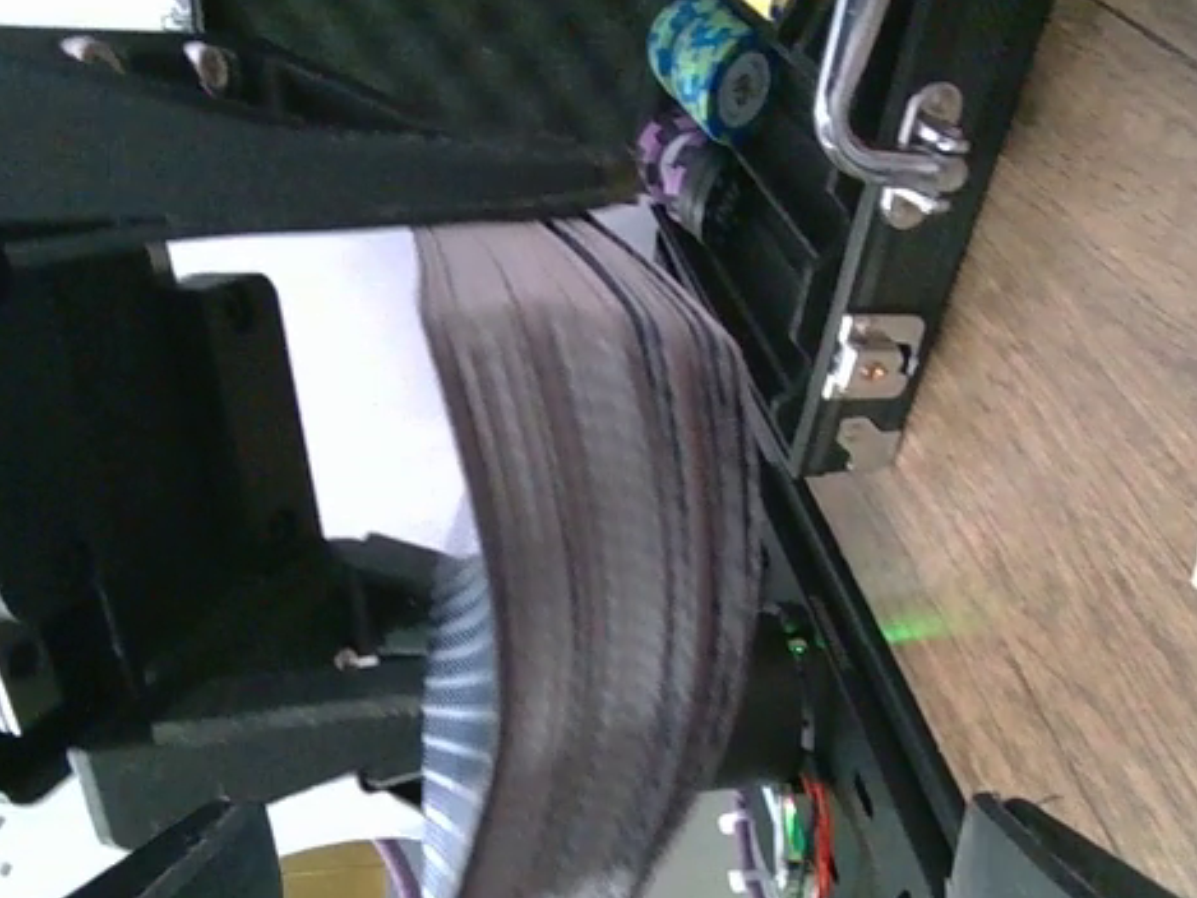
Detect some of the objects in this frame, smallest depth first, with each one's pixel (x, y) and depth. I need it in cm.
1. blue patterned tape roll: [721, 65], 35.0 cm
2. purple tape roll: [659, 133], 41.1 cm

